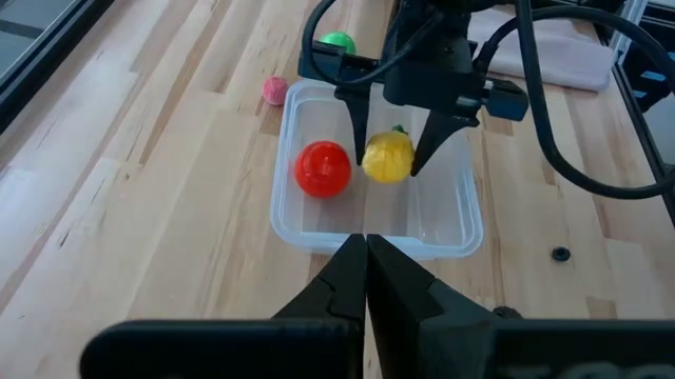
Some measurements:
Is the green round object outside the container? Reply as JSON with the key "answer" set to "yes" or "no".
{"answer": "yes"}
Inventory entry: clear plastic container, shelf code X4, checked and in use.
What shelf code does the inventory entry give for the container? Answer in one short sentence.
The shelf code given is X4.
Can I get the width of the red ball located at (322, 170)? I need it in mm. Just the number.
56
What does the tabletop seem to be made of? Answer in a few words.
Light-coloured wood
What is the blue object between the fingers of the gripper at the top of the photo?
The object between those fingers is yellow, not blue, and is roundish with a bit of green on top.
